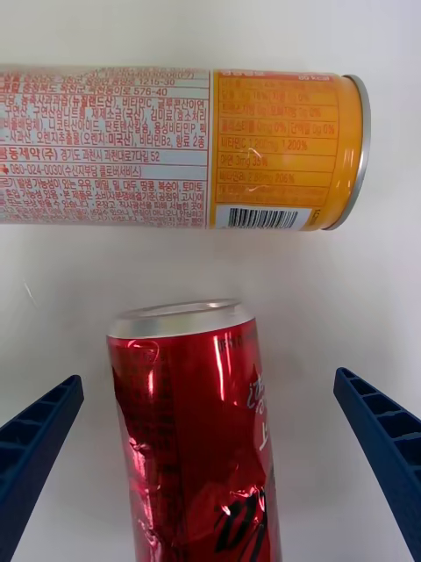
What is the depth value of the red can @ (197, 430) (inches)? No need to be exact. 4 in
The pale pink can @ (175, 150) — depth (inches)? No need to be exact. 4 in
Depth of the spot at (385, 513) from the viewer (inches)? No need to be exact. 6 in
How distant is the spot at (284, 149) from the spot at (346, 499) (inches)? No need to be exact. 6 in
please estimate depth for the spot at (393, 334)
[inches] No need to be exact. 6 in
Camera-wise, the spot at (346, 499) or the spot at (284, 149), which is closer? the spot at (284, 149)
